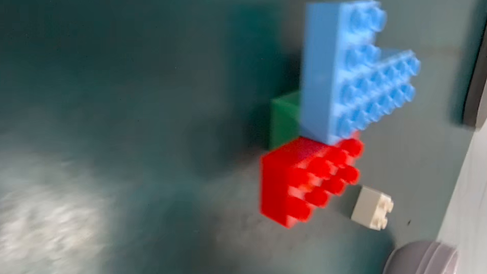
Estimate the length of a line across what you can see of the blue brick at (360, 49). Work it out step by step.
Real size: about 6.0 cm
Edges: (358, 130), (362, 0)
Size in pixels = sqrt((362 - 358)^2 + (130 - 0)^2) = 130 px
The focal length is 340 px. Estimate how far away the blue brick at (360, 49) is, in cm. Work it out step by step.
Distance = focal length * real size / size in pixels = 340 * 6.0 / 130 = 15.7 cm
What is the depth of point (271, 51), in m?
0.177
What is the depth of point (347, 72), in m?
0.164
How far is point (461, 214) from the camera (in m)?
0.682
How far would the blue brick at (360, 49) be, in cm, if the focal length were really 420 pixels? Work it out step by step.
Distance = focal length * real size / size in pixels = 420 * 6.0 / 130 = 19.4 cm
